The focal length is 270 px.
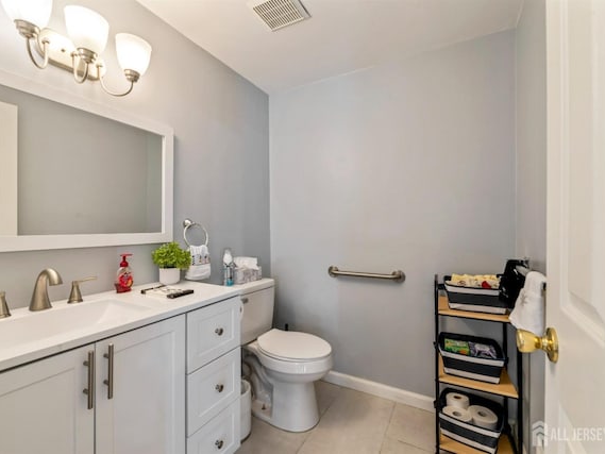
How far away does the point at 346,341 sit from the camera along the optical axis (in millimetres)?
2026

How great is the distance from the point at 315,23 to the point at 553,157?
4.80 feet

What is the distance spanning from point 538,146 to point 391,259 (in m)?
1.00

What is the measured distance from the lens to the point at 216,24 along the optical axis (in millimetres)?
1549

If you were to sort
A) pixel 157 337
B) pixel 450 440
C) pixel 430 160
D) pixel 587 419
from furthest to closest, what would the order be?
pixel 430 160 > pixel 450 440 > pixel 157 337 > pixel 587 419

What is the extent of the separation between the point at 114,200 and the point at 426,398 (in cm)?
217

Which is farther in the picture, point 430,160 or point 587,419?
point 430,160

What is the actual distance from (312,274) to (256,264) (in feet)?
1.48

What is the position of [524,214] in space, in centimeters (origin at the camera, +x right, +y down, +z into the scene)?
(114, -7, 138)

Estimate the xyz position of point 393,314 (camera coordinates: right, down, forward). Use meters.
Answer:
(0.63, 0.60, 1.87)

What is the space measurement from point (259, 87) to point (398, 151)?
1233mm

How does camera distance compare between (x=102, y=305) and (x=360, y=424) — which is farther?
(x=360, y=424)

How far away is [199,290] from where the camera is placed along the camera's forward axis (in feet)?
4.31

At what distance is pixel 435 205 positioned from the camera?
1.75m

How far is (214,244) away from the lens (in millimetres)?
1805

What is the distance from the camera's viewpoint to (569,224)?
49 centimetres

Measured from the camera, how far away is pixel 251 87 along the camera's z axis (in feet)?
7.06

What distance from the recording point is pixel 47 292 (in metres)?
1.00

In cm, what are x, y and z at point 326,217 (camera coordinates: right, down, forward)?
(19, -7, 209)

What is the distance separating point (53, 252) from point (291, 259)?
1469 millimetres

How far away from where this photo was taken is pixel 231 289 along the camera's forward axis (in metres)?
1.30

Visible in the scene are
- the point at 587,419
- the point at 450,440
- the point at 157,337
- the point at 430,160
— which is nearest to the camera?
the point at 587,419

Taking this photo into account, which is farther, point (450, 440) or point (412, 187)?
point (412, 187)
